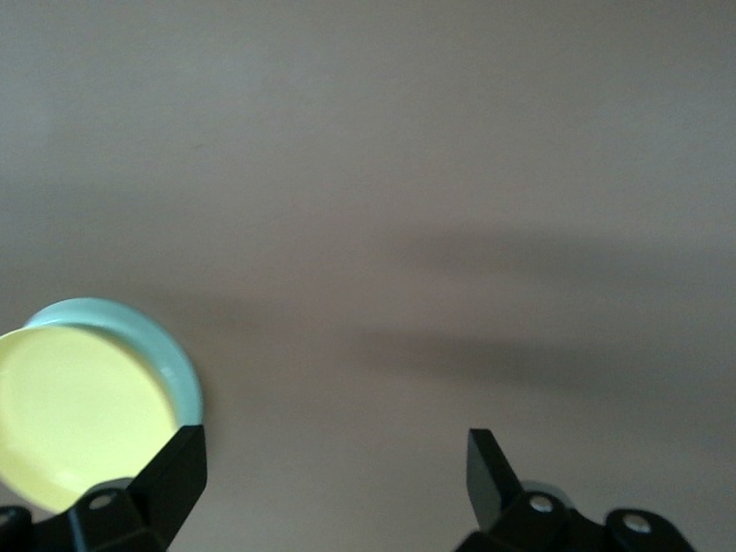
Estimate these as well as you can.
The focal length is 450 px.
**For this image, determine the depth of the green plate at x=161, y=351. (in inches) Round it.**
14 inches, roughly.

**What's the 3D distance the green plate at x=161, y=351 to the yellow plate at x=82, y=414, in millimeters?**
Roughly 101 millimeters in a straight line.

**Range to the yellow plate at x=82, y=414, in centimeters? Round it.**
That's 39 centimeters.

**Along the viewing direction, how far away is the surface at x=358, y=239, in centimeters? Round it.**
It's about 35 centimeters away.

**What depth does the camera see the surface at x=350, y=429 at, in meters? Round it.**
Roughly 0.39 meters from the viewpoint.

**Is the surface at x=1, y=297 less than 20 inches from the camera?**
yes

